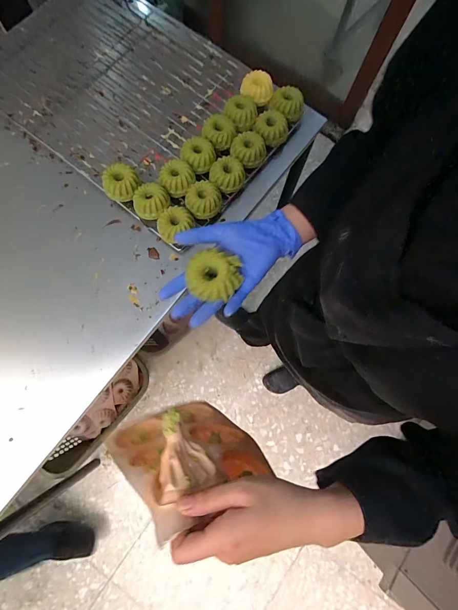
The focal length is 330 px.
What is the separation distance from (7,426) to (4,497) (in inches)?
4.10

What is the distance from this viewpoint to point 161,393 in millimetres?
1270

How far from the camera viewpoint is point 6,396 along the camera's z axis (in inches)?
21.28

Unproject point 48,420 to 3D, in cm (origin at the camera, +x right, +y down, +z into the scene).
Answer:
(-29.7, 19.1, 53.6)

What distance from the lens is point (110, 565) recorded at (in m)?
1.126

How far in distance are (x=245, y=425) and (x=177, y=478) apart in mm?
1016

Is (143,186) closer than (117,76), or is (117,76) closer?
(143,186)

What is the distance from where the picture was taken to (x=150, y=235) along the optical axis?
24.38 inches

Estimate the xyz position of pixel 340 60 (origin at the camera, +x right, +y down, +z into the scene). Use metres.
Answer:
(0.555, -1.216, 1.613)

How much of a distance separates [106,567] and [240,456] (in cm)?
111.3

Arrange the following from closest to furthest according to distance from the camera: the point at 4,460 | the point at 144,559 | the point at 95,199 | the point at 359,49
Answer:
the point at 4,460, the point at 95,199, the point at 144,559, the point at 359,49

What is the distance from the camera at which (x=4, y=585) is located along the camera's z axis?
3.441 feet

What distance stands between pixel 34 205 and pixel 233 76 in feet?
1.597

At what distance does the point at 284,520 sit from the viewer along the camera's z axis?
255mm

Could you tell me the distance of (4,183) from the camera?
24.72 inches

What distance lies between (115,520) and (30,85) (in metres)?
1.300

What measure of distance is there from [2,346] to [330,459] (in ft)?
3.749

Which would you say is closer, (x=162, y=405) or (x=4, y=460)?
(x=4, y=460)

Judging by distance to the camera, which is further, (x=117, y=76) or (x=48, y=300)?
(x=117, y=76)

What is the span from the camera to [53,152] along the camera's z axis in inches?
25.23

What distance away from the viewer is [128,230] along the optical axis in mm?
621

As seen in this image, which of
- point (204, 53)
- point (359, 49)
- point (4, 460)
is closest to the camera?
point (4, 460)

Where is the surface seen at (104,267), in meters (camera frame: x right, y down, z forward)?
(-0.230, -0.069, 0.602)
